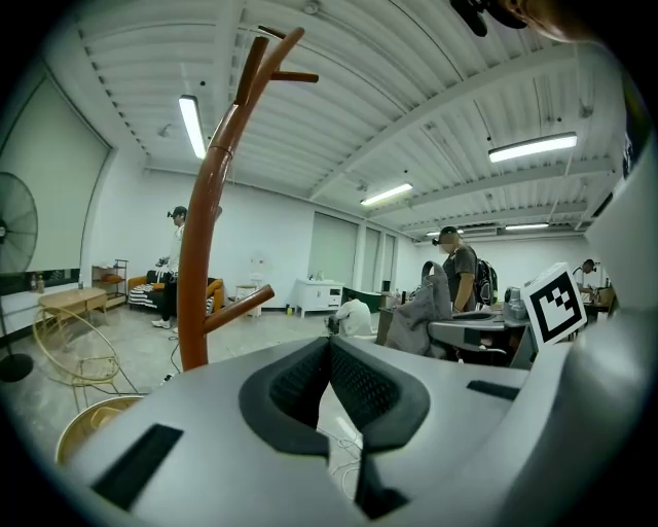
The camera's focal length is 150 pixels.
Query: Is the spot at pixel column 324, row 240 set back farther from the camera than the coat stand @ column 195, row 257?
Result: Yes.
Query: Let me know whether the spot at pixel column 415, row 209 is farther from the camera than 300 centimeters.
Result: Yes.
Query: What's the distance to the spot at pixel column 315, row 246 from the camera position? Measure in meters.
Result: Roughly 4.651 meters.
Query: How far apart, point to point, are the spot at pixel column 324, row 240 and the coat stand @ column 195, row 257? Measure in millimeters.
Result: Roughly 4710 millimeters.
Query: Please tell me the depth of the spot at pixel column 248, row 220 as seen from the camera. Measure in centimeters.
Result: Roughly 363.1 centimeters.
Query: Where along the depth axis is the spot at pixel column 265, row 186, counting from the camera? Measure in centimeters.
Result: Roughly 364.9 centimeters.
